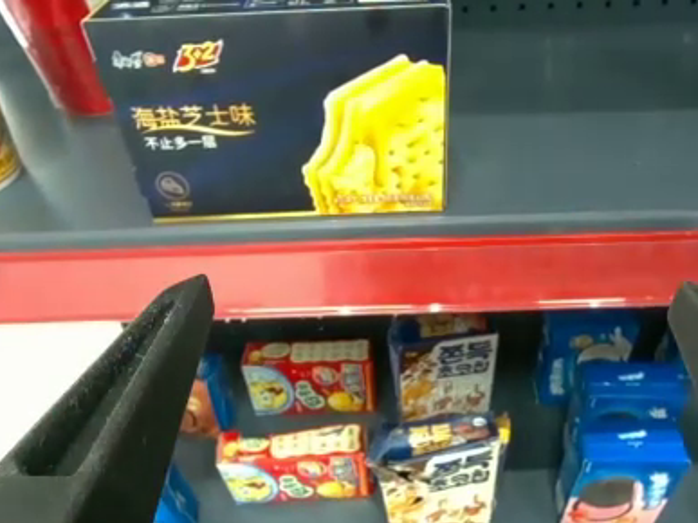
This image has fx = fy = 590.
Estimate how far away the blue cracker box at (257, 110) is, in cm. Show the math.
Actual size: about 16.9 cm
Edges: (114, 110), (446, 110)
Size in pixels = 446 - 114 = 332 px
Distance from the camera = focal length * actual size / size in pixels = 590 * 16.9 / 332 = 30.0 cm
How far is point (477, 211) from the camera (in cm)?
33.7
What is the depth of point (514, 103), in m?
0.409
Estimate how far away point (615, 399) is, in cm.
58.5
